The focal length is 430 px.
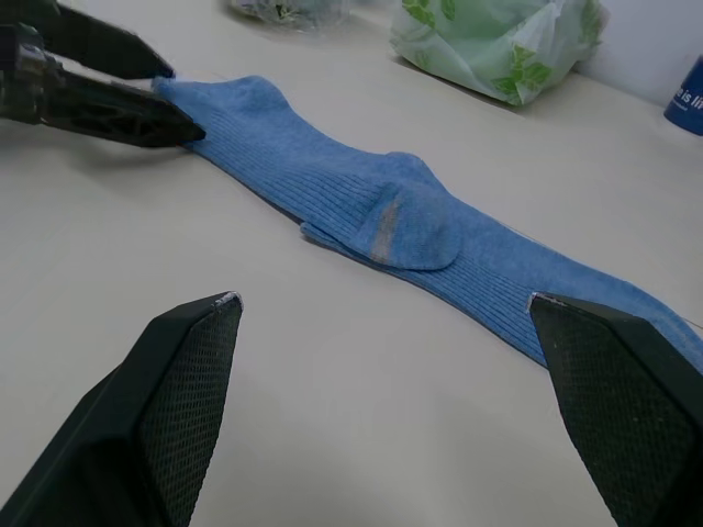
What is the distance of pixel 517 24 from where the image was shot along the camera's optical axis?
1.246ft

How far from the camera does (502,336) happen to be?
0.192 metres

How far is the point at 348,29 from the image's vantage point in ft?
1.468

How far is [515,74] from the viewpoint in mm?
378

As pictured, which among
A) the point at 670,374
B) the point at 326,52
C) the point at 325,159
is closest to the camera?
the point at 670,374

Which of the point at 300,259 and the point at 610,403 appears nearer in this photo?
the point at 610,403

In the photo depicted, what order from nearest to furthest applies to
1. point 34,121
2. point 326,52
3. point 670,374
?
point 670,374 < point 34,121 < point 326,52

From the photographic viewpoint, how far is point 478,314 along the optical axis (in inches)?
7.77

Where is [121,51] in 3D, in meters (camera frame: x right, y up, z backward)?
(-0.140, 0.130, -0.260)

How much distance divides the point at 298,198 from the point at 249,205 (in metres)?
0.025

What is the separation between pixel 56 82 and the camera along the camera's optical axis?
0.618ft

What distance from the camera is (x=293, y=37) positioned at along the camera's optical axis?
0.399 meters

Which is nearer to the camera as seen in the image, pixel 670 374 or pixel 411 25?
pixel 670 374

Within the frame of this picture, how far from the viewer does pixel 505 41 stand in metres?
0.379

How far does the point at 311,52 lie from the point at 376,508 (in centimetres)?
37.2

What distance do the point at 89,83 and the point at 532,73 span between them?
1.126 feet

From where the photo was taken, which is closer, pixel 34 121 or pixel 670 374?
pixel 670 374

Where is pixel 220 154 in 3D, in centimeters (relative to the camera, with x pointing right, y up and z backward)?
(-7.3, 6.1, -23.9)

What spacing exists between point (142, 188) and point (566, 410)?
20.1 centimetres

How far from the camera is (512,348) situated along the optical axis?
188mm

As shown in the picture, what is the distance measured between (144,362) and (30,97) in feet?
0.616

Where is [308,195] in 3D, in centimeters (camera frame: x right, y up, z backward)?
(-2.2, 3.5, -22.2)

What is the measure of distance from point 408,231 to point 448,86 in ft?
0.795
